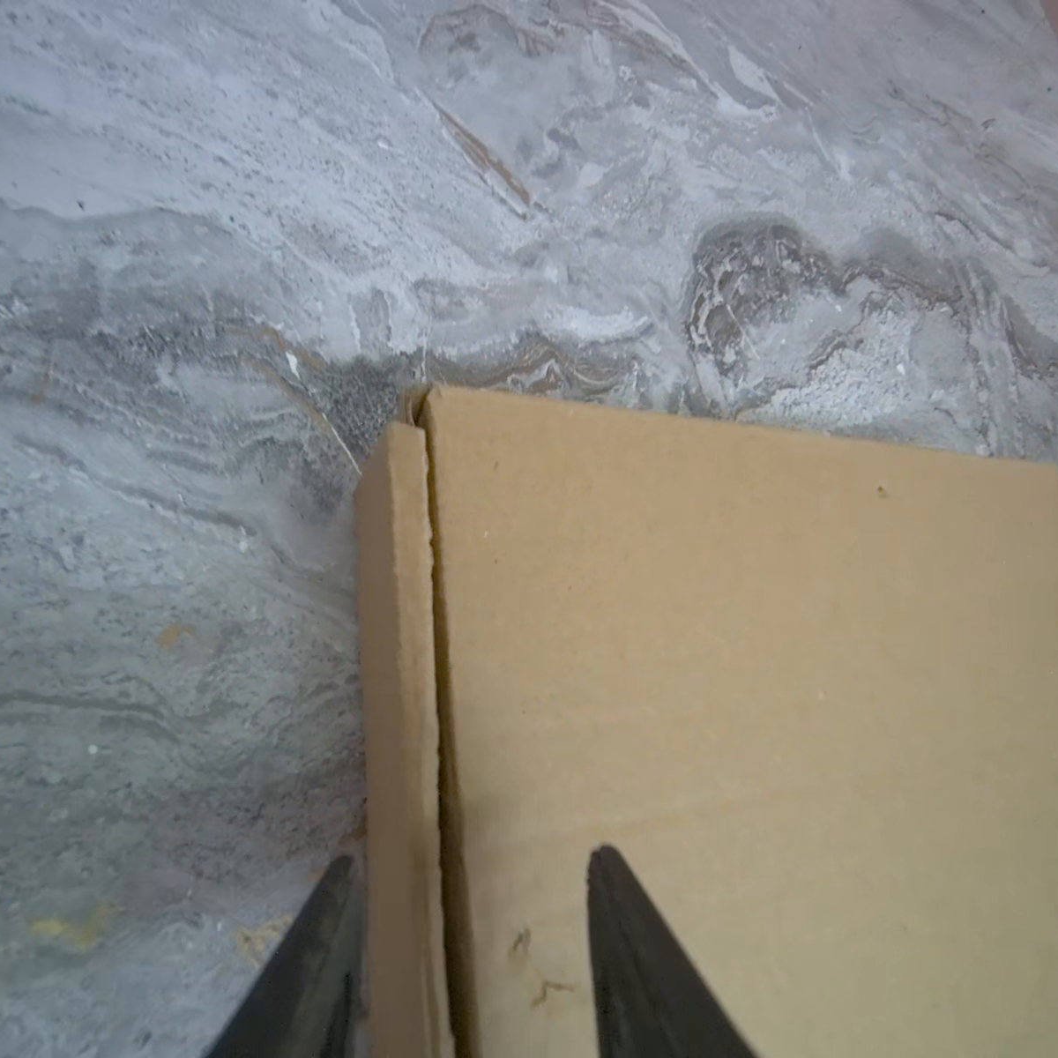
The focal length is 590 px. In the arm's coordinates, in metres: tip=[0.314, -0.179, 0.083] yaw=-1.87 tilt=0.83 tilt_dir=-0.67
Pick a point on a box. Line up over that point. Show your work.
Box: pixel (789, 686)
Where the gripper would land: (418, 858)
Gap right in the picture ≈ 0.104 m
Gap up in the picture ≈ 0.032 m
Picture right, in the arm's axes = (cos(yaw), sin(yaw)) = (cos(-1.87), sin(-1.87)) = (-0.295, -0.956)
Picture up, in the arm's axes = (-sin(yaw), cos(yaw)) = (0.956, -0.295)
Move = gap right × picture right + gap up × picture up = 0.104 × (-0.295, -0.956) + 0.032 × (0.956, -0.295) = (0.000, -0.109) m
Goal = tip + move = (0.314, -0.179) + (0.000, -0.109) = (0.314, -0.288) m
Length of the move = √(0.000² + (-0.109)²) = 0.109 m
Already lined up (within 0.02 m)? 0.109 ≥ 0.02, so no
